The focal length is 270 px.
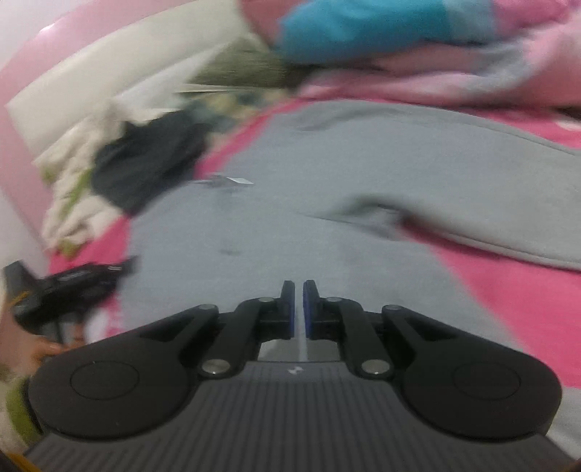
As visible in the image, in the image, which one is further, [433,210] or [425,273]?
[433,210]

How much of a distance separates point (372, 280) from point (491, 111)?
0.360 meters

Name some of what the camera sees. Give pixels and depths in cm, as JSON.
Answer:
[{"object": "grey sweatpants", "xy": [327, 203], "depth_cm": 26.5}]

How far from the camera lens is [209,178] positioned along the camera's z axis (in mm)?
396

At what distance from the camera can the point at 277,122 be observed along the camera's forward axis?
18.44 inches

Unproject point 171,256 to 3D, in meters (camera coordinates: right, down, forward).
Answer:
(-0.137, 0.037, 0.279)

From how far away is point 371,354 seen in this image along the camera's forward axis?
2.37 inches

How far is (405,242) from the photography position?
20.0 cm

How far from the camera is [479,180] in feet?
0.716

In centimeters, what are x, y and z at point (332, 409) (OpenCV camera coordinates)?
(0.8, 3.7, 4.4)

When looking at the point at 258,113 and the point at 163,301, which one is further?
the point at 258,113

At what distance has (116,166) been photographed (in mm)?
450

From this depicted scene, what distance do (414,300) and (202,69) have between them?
79.5 centimetres

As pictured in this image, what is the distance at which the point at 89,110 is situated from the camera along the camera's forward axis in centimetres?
51.7

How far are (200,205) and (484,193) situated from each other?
331mm

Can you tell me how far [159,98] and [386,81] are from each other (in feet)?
1.971

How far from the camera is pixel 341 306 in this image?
8.8 centimetres

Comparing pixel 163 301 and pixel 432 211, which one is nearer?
pixel 432 211
